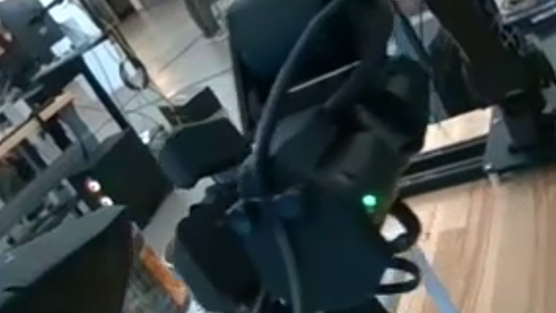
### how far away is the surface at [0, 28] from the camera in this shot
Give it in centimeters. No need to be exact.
Approximately 407 cm.

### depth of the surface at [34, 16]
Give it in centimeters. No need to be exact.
It's about 423 cm away.

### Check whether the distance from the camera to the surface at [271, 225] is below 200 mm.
No

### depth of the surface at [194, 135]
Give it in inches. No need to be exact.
Approximately 16 in.

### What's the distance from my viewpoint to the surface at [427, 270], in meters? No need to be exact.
Approximately 0.50 m.

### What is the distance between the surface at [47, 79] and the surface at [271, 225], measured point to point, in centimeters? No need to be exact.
~408 cm

